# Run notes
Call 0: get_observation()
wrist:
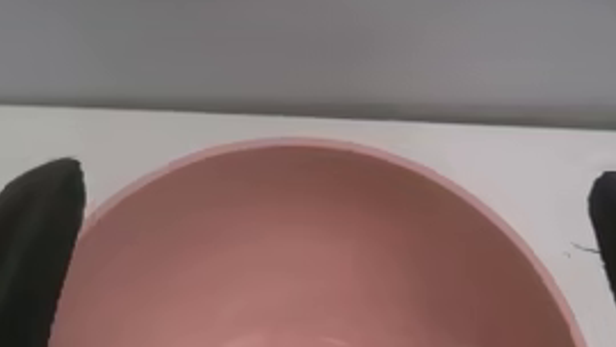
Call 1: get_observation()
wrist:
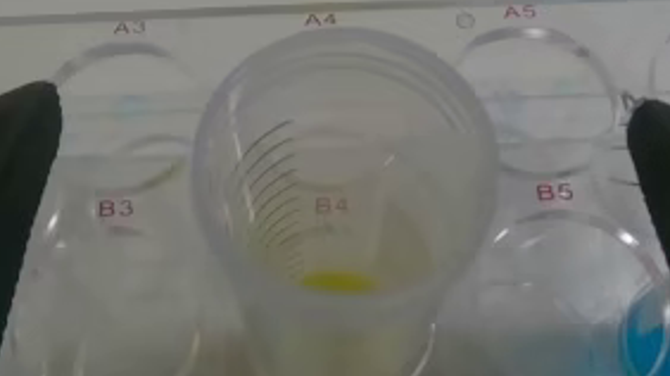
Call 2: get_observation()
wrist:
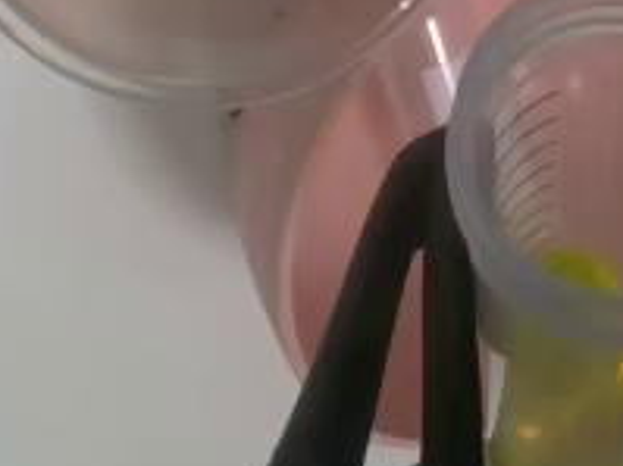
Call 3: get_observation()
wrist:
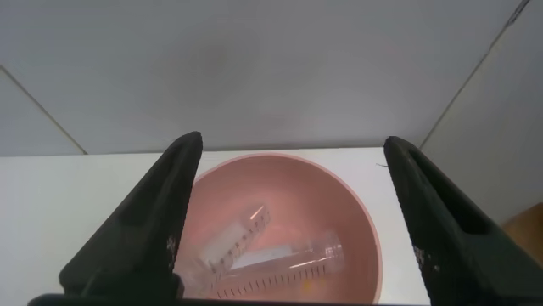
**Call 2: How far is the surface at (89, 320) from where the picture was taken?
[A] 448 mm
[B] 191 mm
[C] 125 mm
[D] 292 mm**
[D]

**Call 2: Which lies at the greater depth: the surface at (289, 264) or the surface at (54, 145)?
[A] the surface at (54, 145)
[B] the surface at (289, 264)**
[A]

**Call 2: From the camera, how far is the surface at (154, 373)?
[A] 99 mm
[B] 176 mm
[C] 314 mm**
[C]

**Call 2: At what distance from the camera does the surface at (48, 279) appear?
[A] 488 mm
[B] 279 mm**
[B]

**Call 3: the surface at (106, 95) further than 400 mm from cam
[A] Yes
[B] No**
[B]

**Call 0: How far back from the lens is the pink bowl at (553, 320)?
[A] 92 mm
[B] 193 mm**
[B]

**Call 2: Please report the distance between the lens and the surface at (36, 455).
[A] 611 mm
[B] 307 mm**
[B]

